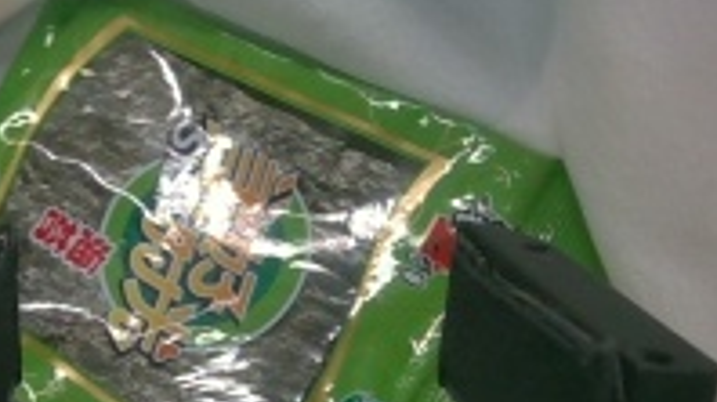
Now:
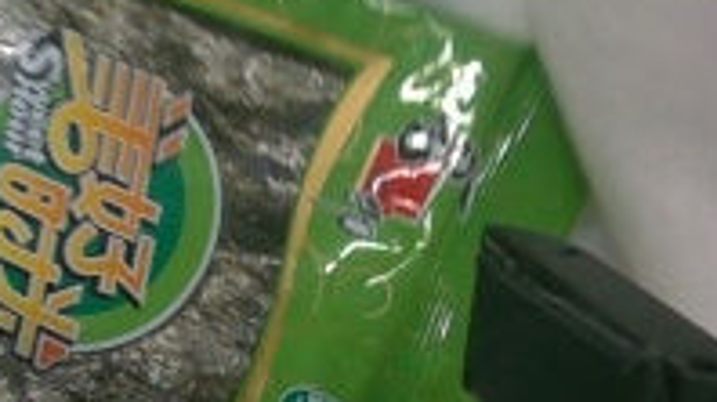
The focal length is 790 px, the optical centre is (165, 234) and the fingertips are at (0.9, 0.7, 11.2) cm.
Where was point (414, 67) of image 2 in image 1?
[467, 167]
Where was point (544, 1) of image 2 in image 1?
[568, 127]
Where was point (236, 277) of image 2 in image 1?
[315, 310]
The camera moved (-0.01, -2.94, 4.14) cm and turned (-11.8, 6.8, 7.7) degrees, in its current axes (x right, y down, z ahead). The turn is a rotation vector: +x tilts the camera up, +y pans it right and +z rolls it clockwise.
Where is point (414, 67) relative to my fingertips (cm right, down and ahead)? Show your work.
In image 1: (467, 167)
Lens distortion: small
Corrected for the turn = (467, 167) rotated by (11.8, -6.8, -7.7) degrees = (352, -31)
Parallax in y = -31 − 67 = -98 px
Pixels from centre = -31 − 234 = -265 px
Depth = (focal length × move down − pixels from centre × move ahead) ÷ parallax = (790 × (-2.94) − (-265) × 4.14) ÷ (-98) = (-2322.6 − (-1097.1)) ÷ (-98) = -1225.5 ÷ (-98) = 12.5 cm
Right of the camera = (x − centre x) × depth ÷ focal length = (414 − 165) × 12.5 ÷ 790 = 3.9 cm
Down from the camera = (y − centre y) × depth ÷ focal length = (67 − 234) × 12.5 ÷ 790 = -2.6 cm
From the fingertips = (right, down, depth) − fingertips = (3.9, -2.6, 12.5) − (0.9, 0.7, 11.2) = (3.0, -3.3, 1.3) cm
If I closed now, would that point be between the fingertips? no
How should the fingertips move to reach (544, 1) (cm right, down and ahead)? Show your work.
In image 1: (568, 127)
Lens distortion: small
Corrected for the turn = (568, 127) rotated by (11.8, -6.8, -7.7) degrees = (446, -84)
Parallax in x = 446 − 544 = -98 px
Pixels from centre = 446 − 165 = 281 px
Depth = (focal length × move right − pixels from centre × move ahead) ÷ parallax = (790 × (-0.01) − 281 × 4.14) ÷ (-98) = (-7.9 − 1163.34) ÷ (-98) = -1171.24 ÷ (-98) = 12.0 cm
Right of the camera = (x − centre x) × depth ÷ focal length = (544 − 165) × 12.0 ÷ 790 = 5.8 cm
Down from the camera = (y − centre y) × depth ÷ focal length = (1 − 234) × 12.0 ÷ 790 = -3.5 cm
From the fingertips = (right, down, depth) − fingertips = (5.8, -3.5, 12.0) − (0.9, 0.7, 11.2) = (4.9, -4.2, 0.8) cm
If I closed now, would that point be between the fingertips? no
